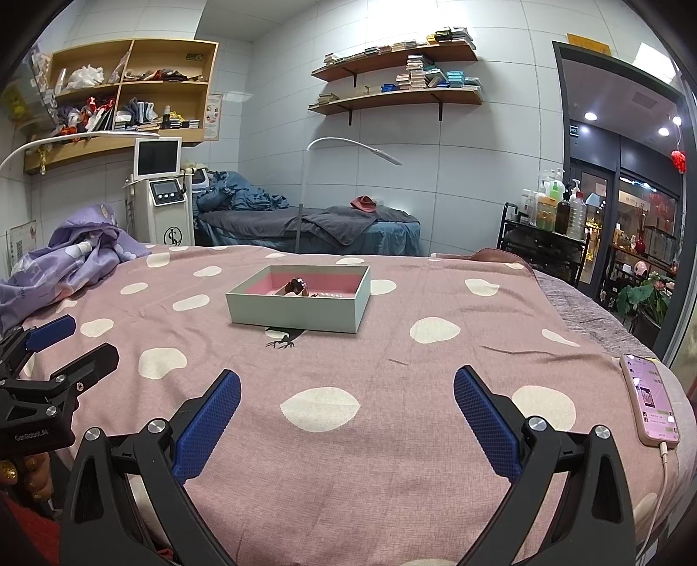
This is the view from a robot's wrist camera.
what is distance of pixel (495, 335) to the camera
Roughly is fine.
Approximately 31 centimetres.
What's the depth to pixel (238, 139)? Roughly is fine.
Approximately 258 centimetres.
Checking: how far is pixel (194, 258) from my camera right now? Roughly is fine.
Approximately 67 centimetres.
